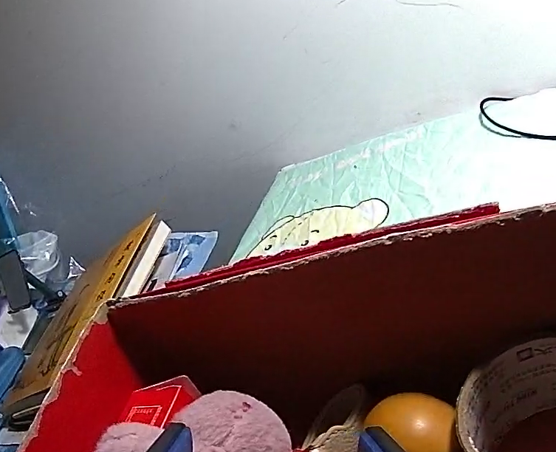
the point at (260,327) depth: 28.9 centimeters.
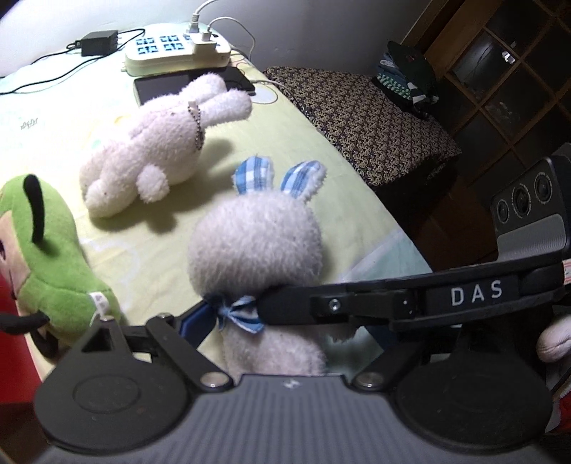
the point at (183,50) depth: 29.2 centimeters.
